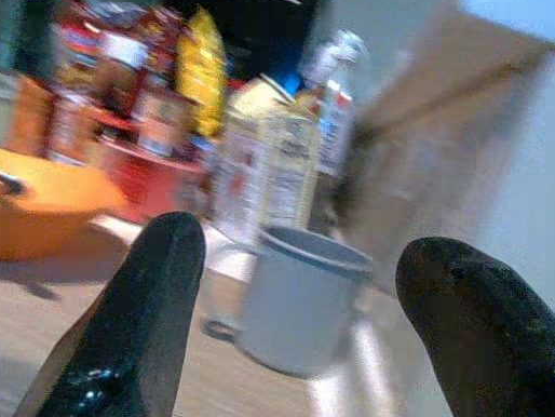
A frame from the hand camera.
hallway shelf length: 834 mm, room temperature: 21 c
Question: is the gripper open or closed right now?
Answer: the gripper is open.

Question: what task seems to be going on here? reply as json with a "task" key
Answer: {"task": "reaching for the gray mug to grasp it"}

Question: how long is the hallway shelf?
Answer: the hallway shelf is 834 mm long.

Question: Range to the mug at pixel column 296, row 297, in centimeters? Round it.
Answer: 27

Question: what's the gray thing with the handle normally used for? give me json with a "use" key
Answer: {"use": "holding drinks"}

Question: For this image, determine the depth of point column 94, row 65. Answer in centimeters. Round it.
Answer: 64

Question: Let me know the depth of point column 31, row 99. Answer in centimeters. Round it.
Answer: 66

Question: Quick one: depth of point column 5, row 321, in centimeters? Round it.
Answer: 24

